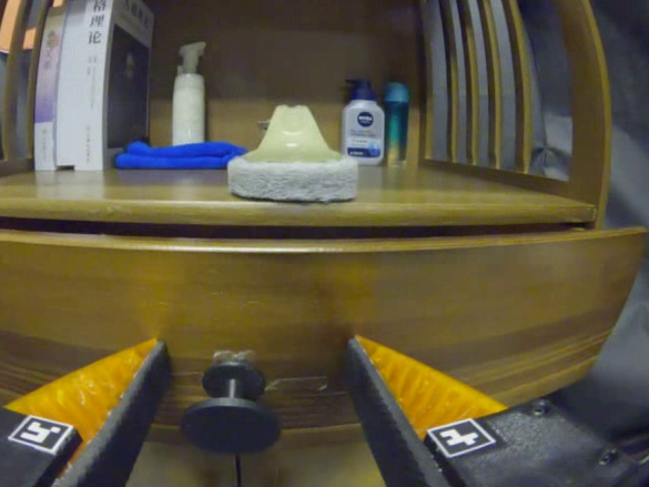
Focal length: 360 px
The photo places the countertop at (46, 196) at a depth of 0.159 m.
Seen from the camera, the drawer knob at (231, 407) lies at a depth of 0.106 m.
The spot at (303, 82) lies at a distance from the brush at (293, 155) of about 0.363 m.
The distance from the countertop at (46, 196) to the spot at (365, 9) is 0.537 m.
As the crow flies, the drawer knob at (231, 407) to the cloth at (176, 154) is 0.322 m.
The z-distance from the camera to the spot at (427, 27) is 0.434 m.
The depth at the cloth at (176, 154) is 0.347 m.
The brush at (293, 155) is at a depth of 0.179 m.
